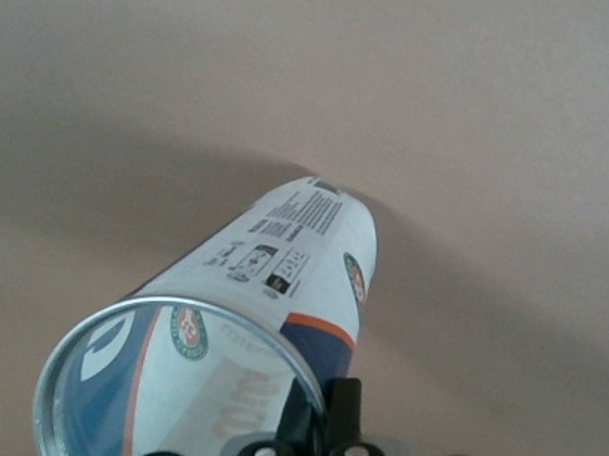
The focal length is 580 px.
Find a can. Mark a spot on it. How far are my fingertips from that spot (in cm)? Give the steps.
Where the fingertips would meet: pixel (325, 435), depth ≈ 16.4 cm
Can: pixel (233, 343), depth ≈ 21.0 cm
Ahead = object depth − fingertip depth = 21.0 − 16.4 = 4.6 cm
Right of the fingertips ≈ -3.7 cm
Down from the fingertips ≈ -1.6 cm
Total distance = √(ahead² + right² + down²) = √(4.6² + (-3.7)² + (-1.6)²) = 6.1 cm
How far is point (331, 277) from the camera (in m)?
0.182
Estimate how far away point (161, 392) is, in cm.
18.7
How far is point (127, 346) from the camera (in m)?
0.186
